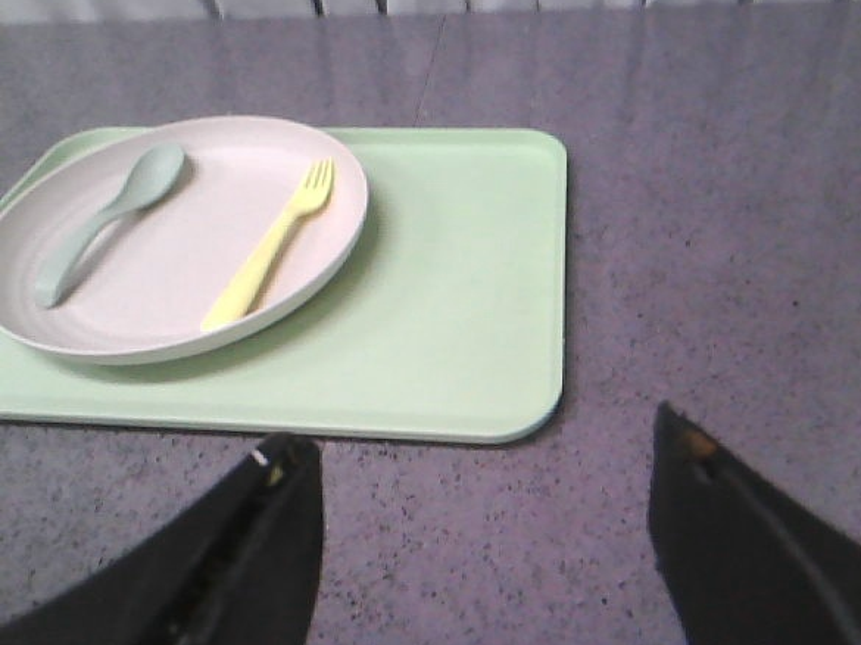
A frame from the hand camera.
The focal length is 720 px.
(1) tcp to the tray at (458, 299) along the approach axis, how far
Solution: 27.8 cm
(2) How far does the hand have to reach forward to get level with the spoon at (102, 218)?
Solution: 34.7 cm
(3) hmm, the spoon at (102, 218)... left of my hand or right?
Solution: left
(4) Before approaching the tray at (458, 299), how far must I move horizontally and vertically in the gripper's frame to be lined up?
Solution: 1.0 cm left and 8.2 cm down
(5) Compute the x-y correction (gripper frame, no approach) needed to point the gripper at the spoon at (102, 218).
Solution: 23.6 cm left and 5.5 cm down
